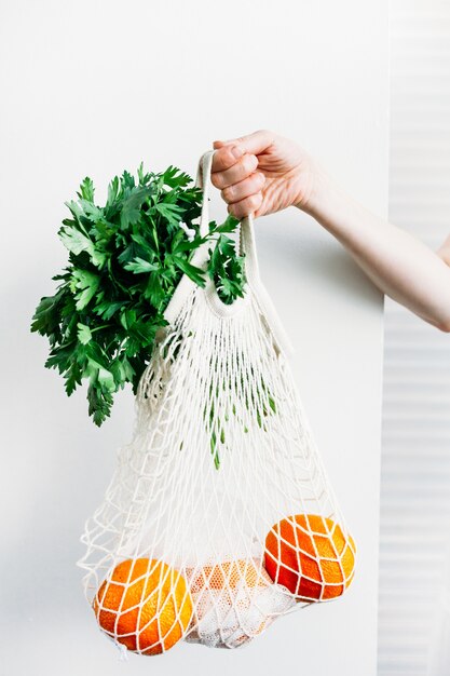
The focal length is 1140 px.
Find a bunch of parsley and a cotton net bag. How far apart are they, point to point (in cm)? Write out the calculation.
Bunch of parsley: at (126, 279), depth ≈ 106.5 cm
Cotton net bag: at (213, 480), depth ≈ 109.9 cm
Difference across the image ≈ 20.9 cm
Depth difference = 109.9 − 106.5 = 3.4 cm
Straight-line distance = √(difference across the image² + depth difference²) = √(20.9² + 3.4²) = 21.2 cm
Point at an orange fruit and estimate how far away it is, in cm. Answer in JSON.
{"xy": [144, 605], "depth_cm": 101.7}
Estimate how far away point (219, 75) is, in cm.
132.3
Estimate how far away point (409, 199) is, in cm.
150.5
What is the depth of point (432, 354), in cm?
151.7
